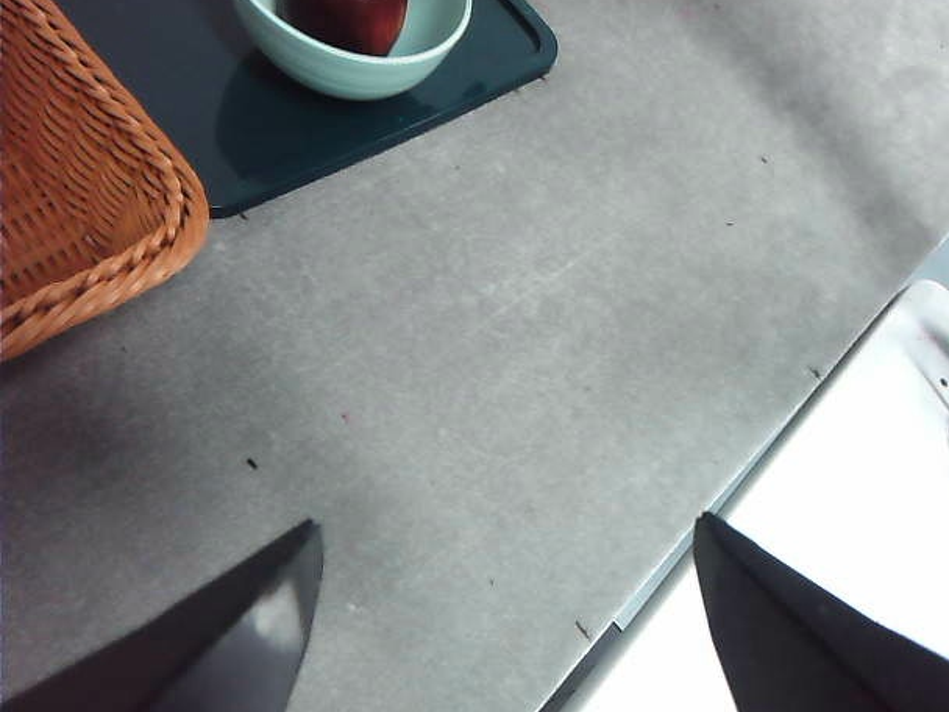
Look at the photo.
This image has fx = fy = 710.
how much to nudge the hand left or right for the apple located at <351, 21>
left 0.078 m

how much to nudge the hand left or right for the bowl located at <439, 14>
left 0.039 m

how much to nudge the hand left or right for the wicker basket located at <102, 200>
left 0.166 m

How much farther forward along the gripper's pointing direction is the bowl located at <439, 14> than the fingertips?
0.318 m

Guess how far the wicker basket located at <102, 200> is from the lens.
0.288 m

